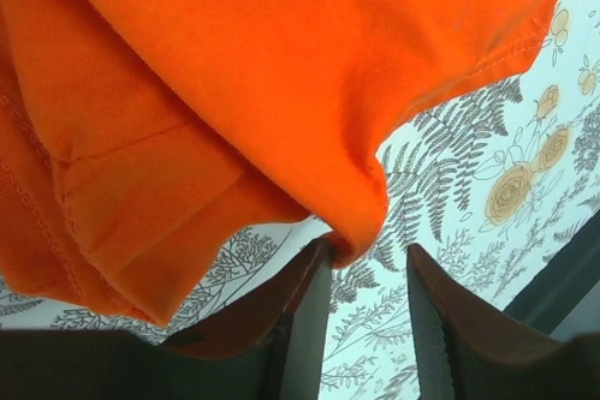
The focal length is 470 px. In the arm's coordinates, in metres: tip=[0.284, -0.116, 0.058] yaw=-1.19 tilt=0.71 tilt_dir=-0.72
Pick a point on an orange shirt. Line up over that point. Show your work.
Orange shirt: pixel (208, 64)
Going straight down, the gripper lands at: (357, 244)
Gap right in the image ≈ -0.031 m
Gap up in the image ≈ 0.060 m
Image right, in the arm's axes = (cos(yaw), sin(yaw)) = (cos(-1.19), sin(-1.19)) = (0.372, -0.928)
Image up, in the arm's axes = (-sin(yaw), cos(yaw)) = (0.928, 0.372)
Move = gap right * image right + gap up * image up = -0.031 * (0.372, -0.928) + 0.060 * (0.928, 0.372) = (0.044, 0.051) m
New position = tip + move = (0.284, -0.116) + (0.044, 0.051) = (0.328, -0.065) m
Length of the move = sqrt(0.044^2 + 0.051^2) = 0.067 m
Lined up to begin with (within 0.02 m)? 0.067 >= 0.02, so no
